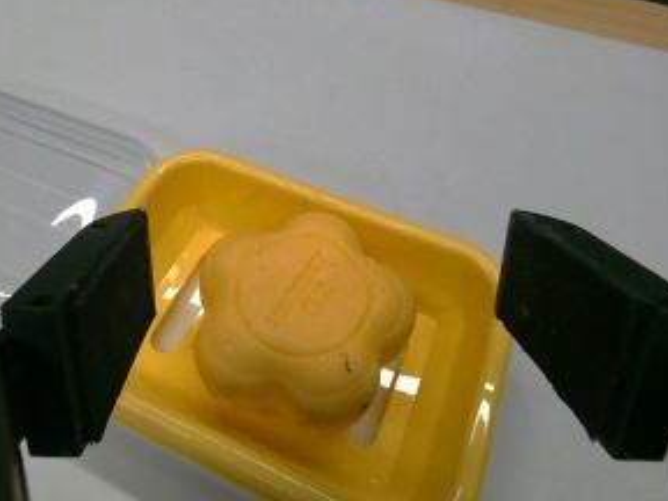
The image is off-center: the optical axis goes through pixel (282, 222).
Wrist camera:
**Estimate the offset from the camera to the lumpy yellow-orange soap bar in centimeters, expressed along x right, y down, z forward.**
0.7, 2.6, 13.4

